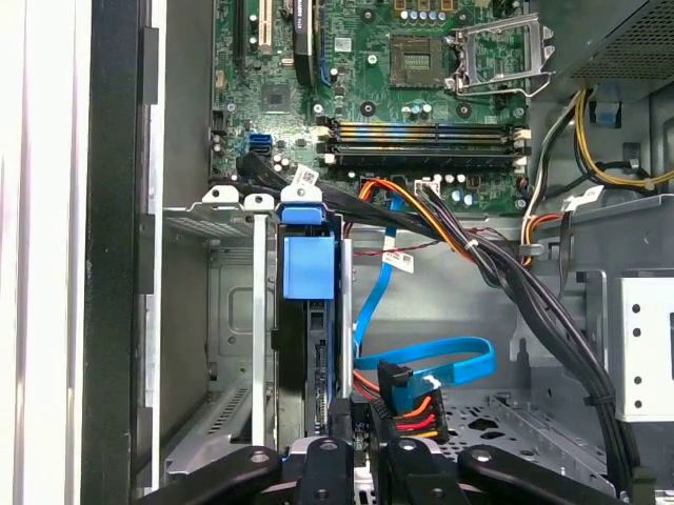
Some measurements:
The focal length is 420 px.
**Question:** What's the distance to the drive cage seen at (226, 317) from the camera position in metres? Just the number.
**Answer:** 0.329

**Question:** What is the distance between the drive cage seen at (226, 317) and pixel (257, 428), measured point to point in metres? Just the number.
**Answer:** 0.163

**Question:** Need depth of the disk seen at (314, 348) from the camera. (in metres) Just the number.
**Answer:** 0.181

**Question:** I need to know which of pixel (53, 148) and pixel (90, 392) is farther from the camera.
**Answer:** pixel (53, 148)

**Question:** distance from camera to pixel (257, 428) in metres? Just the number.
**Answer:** 0.177

